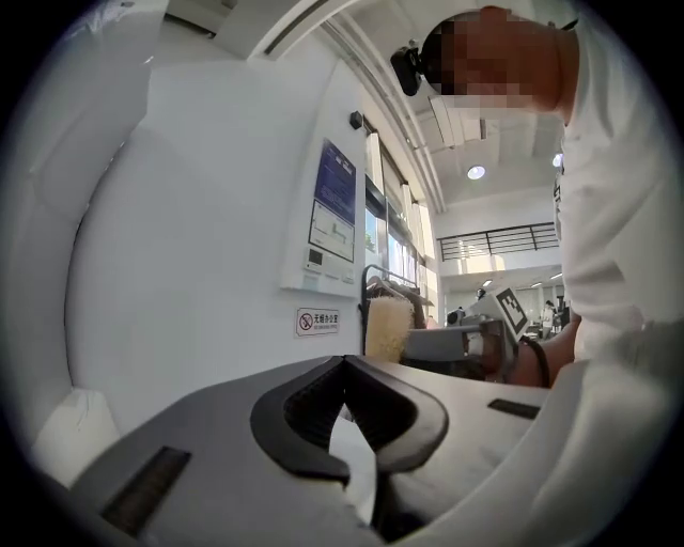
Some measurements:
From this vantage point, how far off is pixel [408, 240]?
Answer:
about 2.85 m
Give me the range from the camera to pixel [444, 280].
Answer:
about 4.58 m
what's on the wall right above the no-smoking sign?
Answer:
a panel with a blue-and-white poster
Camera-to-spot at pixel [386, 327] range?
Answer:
about 0.14 m
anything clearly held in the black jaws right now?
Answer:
nothing clearly held, just a white shape showing between them
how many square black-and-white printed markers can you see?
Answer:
There is one.
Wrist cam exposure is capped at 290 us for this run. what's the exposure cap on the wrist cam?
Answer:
290 us
